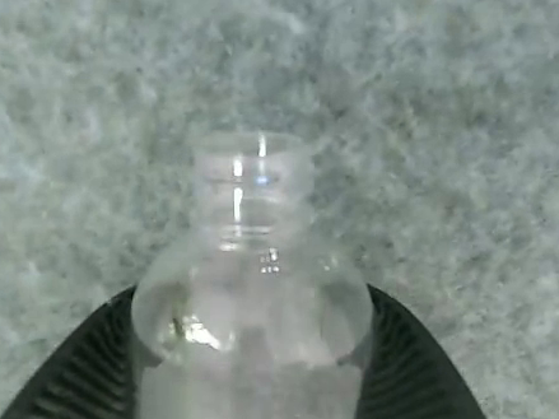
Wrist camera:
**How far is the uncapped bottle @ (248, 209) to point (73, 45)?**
About 0.043 m, straight-line.

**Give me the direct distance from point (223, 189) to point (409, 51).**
It's about 0.043 m.

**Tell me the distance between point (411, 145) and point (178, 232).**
Approximately 0.048 m.

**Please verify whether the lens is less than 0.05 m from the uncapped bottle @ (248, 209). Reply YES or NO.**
NO

